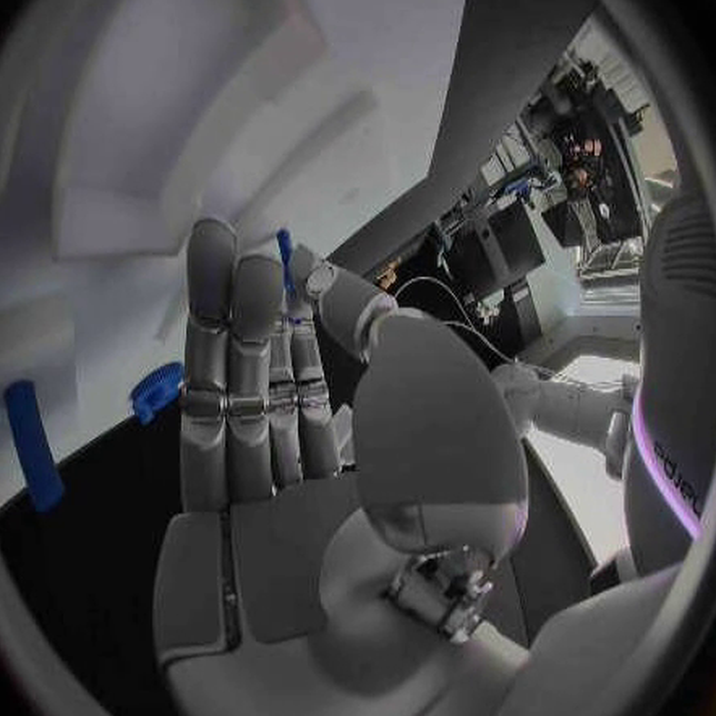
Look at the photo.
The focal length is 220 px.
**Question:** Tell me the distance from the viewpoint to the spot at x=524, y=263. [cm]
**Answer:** ~87 cm

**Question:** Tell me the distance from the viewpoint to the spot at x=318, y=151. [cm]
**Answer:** ~8 cm

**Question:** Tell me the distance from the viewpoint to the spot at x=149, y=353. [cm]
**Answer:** ~12 cm

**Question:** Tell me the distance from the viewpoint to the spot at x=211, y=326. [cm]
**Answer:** ~7 cm

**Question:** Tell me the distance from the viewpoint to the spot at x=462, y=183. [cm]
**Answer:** ~34 cm

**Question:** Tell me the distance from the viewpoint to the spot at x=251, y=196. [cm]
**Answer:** ~8 cm

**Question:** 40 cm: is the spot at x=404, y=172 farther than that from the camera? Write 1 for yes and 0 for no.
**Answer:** 0

